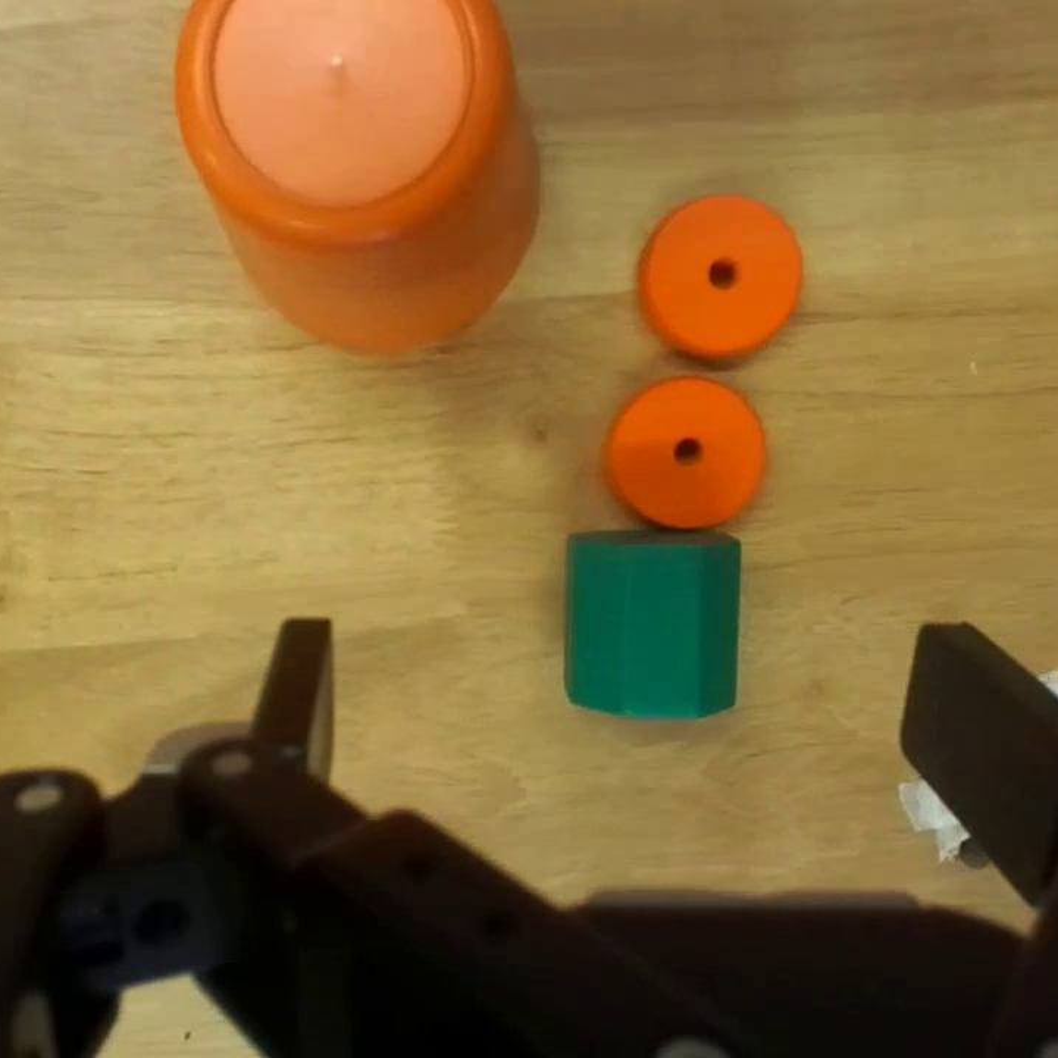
A string stretched from the orange cup seen at (350, 119) to the orange disc seen at (684, 460) would measure 0.12 meters.
For the orange disc seen at (684, 460), the width is 0.04 meters.
The width across the green block seen at (651, 597) works out to 0.04 meters.
The distance between the camera and the orange cup seen at (350, 119) comes out to 0.17 meters.
